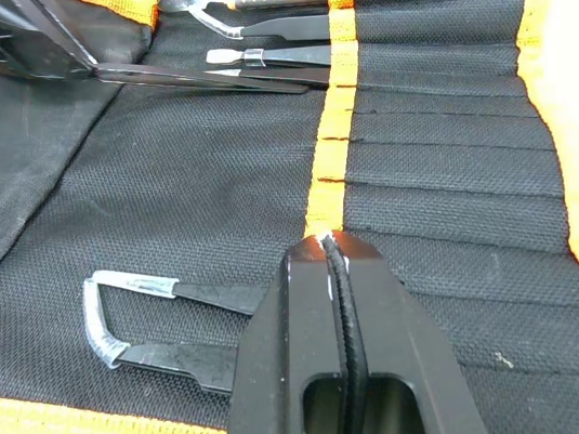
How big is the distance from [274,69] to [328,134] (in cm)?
4.0

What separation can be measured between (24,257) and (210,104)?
0.247ft

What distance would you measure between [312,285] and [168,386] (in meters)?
0.042

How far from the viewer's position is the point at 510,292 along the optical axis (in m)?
0.094

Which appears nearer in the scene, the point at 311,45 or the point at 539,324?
the point at 539,324

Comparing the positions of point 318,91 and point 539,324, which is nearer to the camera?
point 539,324

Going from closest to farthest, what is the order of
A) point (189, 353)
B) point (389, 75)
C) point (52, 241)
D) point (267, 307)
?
point (267, 307), point (189, 353), point (52, 241), point (389, 75)

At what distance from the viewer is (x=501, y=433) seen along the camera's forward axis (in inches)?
3.04

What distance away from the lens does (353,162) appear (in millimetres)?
122

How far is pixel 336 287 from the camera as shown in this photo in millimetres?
77

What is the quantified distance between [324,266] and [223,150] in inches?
2.61

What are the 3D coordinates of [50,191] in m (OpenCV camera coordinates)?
(-0.073, -0.008, 0.128)

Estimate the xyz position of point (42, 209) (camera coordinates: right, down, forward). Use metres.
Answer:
(-0.074, -0.002, 0.126)

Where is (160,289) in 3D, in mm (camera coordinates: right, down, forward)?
(-32, 18, 105)

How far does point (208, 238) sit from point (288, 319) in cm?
5.1

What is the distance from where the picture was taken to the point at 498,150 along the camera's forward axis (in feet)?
0.394

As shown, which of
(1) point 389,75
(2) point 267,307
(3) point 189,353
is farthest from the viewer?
(1) point 389,75

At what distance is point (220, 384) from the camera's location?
0.283 feet

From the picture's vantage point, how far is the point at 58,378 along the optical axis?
0.298 feet

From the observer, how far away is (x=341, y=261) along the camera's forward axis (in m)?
0.084

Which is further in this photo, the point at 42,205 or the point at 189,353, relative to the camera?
the point at 42,205

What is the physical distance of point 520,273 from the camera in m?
0.097

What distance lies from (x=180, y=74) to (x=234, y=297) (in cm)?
9.1
